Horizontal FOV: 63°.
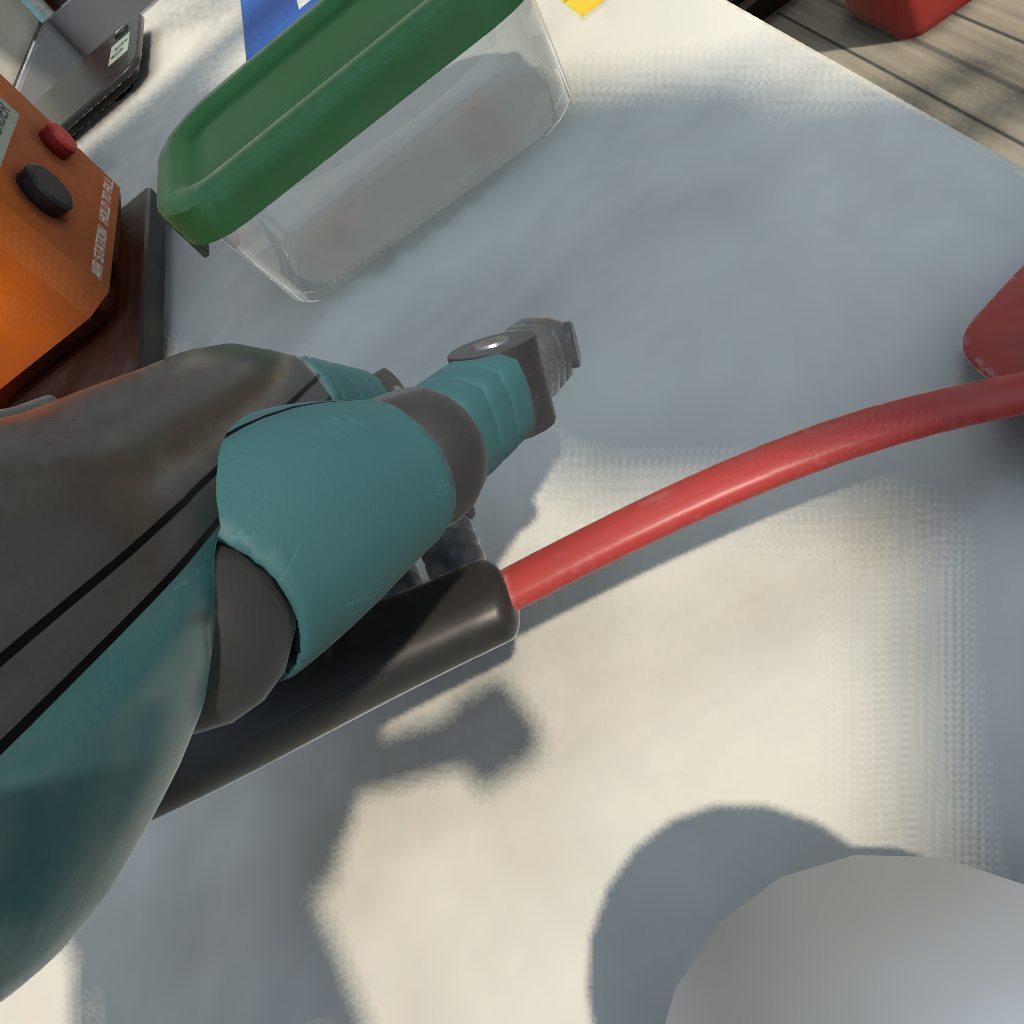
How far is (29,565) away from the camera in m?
0.06

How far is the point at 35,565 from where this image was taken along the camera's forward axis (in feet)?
0.21

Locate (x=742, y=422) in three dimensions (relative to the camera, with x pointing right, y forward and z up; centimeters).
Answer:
(5.8, 20.8, 2.2)

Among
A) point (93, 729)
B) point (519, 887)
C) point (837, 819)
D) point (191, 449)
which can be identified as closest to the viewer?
point (93, 729)

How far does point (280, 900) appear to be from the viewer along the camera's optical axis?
20.4 centimetres

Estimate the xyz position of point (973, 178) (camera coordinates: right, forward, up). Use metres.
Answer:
(0.117, 0.212, 0.085)

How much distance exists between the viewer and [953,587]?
162 mm

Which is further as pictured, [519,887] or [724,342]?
[724,342]

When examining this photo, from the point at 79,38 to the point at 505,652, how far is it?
1.51 meters

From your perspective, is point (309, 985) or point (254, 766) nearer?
point (254, 766)

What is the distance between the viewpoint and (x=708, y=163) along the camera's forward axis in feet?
0.89

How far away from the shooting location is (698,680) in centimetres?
17.8

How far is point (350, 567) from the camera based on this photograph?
0.319ft

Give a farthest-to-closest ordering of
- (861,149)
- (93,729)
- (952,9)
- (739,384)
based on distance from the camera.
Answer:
(952,9)
(861,149)
(739,384)
(93,729)

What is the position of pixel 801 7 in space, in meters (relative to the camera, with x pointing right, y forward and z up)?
(0.645, 1.858, 1.125)

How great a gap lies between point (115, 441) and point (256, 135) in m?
0.27

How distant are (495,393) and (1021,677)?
0.11 m

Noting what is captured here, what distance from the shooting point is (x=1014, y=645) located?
15.1cm

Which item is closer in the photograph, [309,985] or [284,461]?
[284,461]

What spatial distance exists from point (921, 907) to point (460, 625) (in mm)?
85

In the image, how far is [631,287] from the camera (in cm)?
25.7

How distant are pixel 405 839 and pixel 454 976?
3.3 cm

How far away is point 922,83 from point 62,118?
1472 millimetres
